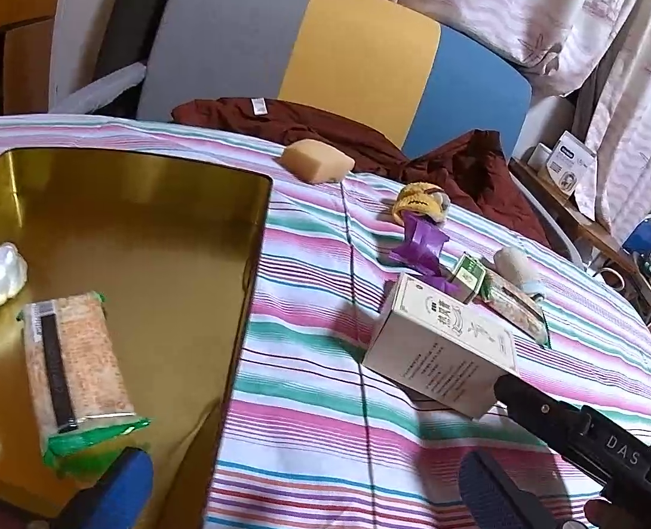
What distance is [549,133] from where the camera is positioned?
1340 mm

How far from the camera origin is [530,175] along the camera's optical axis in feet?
4.11

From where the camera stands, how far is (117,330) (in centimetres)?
20.0

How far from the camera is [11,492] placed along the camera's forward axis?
3.98 inches

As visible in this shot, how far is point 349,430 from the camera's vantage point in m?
0.20

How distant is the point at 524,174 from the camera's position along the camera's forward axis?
1.28 metres

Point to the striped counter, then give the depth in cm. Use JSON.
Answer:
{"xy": [307, 403], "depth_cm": 20.0}

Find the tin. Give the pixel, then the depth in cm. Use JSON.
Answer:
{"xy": [140, 224], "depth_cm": 28.4}

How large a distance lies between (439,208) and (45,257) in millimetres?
399

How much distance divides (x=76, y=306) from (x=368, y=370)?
19.1cm

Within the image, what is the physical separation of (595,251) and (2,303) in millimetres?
1581

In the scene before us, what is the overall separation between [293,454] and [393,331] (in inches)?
3.68

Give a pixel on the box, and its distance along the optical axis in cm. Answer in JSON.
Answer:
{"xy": [444, 344], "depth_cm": 20.9}

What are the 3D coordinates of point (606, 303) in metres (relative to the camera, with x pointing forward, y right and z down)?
(0.610, 0.599, 0.044)

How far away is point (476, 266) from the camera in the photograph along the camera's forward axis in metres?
0.36

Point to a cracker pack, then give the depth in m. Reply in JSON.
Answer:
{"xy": [77, 368], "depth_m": 0.143}

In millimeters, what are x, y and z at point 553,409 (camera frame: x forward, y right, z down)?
(163, 129, 73)

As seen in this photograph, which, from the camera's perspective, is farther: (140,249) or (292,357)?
(140,249)

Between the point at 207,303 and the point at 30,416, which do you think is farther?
the point at 207,303

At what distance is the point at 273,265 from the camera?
0.962 feet

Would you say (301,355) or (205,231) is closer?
(301,355)
